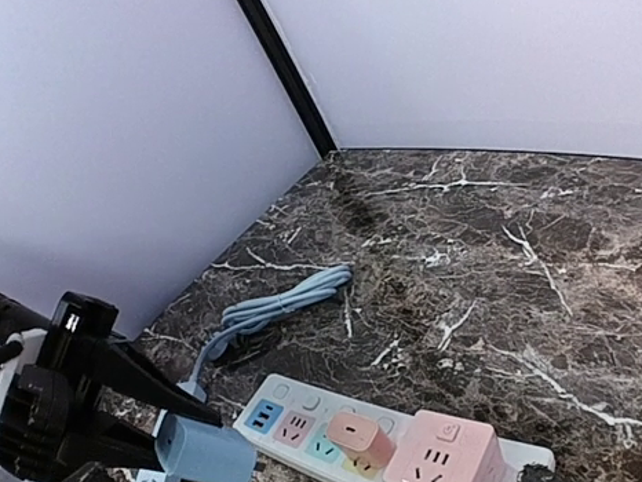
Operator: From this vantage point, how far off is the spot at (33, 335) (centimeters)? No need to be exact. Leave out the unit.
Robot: 19
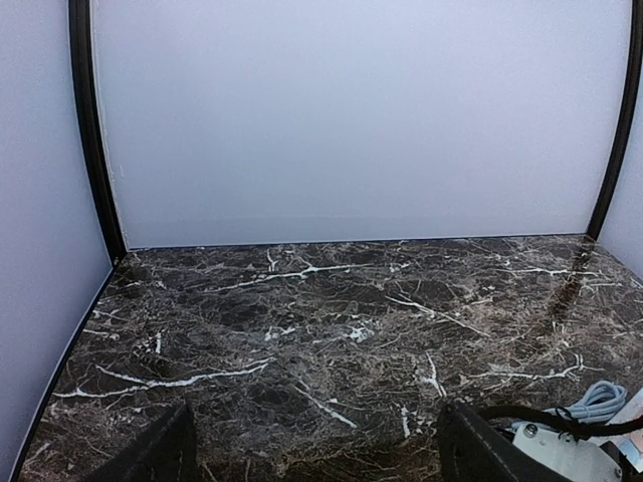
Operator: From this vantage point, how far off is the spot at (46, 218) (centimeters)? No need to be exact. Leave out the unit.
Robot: 41
